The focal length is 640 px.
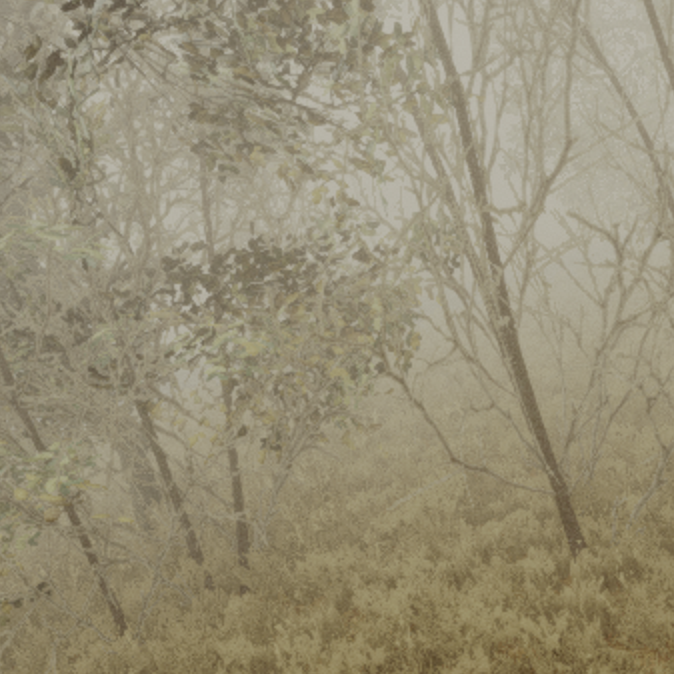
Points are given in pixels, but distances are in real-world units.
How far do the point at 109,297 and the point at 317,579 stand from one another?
3.71 m

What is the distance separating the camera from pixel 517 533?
666 centimetres

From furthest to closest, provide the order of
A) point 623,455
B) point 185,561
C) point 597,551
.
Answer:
point 185,561 → point 623,455 → point 597,551

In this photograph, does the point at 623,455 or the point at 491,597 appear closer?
the point at 491,597

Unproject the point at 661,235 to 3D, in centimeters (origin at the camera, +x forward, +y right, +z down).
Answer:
(509, 274, -85)

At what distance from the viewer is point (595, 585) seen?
543 cm

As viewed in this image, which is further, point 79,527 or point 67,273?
point 67,273

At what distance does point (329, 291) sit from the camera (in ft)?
26.4

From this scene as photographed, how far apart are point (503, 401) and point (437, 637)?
6.02 metres

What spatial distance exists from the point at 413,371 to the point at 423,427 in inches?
147

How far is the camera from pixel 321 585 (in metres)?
6.89

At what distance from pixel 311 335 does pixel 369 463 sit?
239 inches

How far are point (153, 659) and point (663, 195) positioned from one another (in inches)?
255

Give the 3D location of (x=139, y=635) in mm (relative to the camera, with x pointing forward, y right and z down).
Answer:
(7097, -2042, 3161)

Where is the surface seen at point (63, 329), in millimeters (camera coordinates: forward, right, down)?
(7612, -3012, -87)

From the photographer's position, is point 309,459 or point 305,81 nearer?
point 305,81

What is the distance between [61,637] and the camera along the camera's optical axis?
584 cm

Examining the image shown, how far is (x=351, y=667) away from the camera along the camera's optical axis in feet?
16.7

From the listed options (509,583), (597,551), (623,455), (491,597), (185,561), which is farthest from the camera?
(185,561)

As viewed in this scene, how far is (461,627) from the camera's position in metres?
5.36

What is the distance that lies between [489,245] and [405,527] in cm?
353

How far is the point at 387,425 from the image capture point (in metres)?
11.4

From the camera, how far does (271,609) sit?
6.63 m
